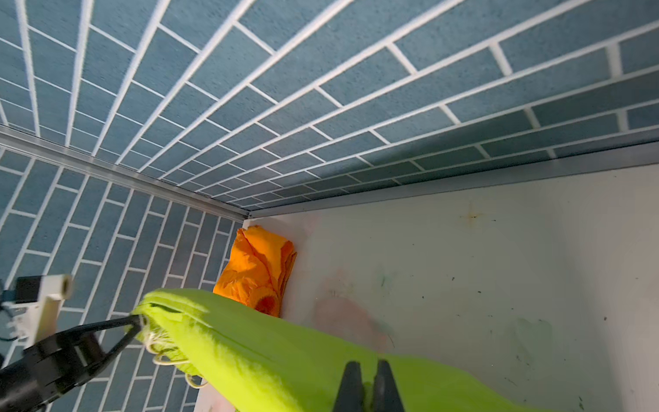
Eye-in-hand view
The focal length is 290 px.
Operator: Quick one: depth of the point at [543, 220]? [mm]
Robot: 288 mm
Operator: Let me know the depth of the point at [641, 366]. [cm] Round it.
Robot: 20 cm
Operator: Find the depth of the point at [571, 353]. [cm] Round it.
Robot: 24 cm
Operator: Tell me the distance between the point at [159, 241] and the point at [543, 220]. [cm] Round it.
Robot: 80 cm
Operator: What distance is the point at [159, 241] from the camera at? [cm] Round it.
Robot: 77 cm
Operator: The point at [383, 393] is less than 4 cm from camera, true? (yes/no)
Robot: no
